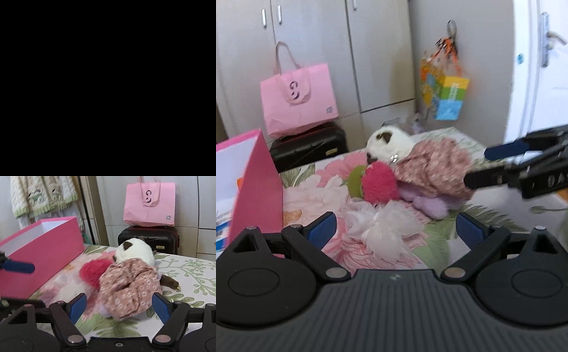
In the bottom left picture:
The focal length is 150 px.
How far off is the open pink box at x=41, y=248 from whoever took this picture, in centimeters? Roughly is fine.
32 centimeters

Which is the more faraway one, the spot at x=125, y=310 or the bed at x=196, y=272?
the bed at x=196, y=272

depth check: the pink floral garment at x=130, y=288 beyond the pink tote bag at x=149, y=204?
no

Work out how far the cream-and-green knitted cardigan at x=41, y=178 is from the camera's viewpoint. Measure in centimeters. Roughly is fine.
93 centimeters

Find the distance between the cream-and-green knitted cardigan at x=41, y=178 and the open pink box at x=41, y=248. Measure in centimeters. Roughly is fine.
94 centimeters

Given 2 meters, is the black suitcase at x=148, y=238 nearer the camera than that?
yes

